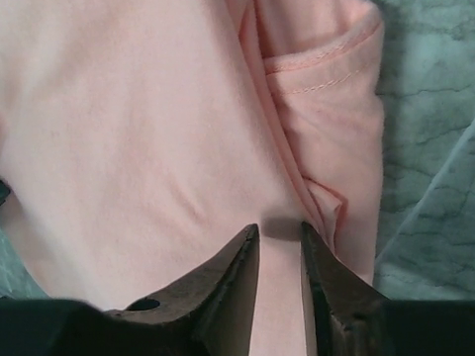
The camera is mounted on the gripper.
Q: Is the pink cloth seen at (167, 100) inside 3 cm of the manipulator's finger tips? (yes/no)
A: No.
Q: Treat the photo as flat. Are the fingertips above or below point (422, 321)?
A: Above.
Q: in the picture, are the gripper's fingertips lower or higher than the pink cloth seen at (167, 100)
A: Lower.
